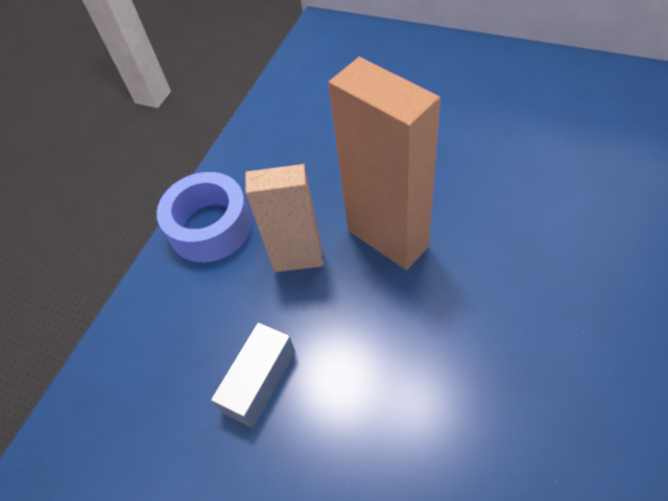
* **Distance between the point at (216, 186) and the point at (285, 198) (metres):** 0.19 m
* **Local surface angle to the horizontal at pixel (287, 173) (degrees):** 0 deg
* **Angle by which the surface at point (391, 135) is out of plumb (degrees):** 0 deg
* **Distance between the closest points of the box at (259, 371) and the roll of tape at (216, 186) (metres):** 0.13 m
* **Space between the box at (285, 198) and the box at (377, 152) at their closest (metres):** 0.04 m
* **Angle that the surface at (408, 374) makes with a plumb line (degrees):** 90 deg
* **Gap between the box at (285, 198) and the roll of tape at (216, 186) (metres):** 0.05 m
